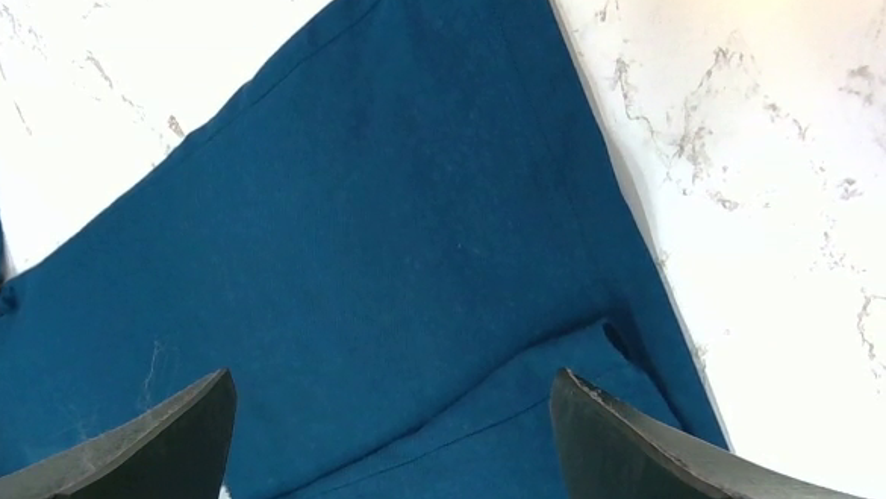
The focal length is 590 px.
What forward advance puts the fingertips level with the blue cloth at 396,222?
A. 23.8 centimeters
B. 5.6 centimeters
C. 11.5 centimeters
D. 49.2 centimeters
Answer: C
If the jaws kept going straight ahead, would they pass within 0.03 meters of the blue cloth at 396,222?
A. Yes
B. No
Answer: B
